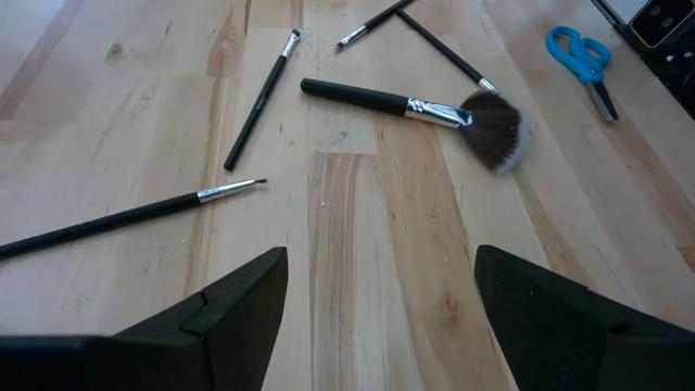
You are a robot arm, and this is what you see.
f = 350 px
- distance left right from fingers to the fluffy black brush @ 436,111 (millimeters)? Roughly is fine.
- right by 44 millimeters
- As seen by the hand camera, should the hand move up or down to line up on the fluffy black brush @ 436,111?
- up
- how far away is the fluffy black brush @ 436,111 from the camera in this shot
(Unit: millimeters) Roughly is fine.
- approximately 226 millimeters
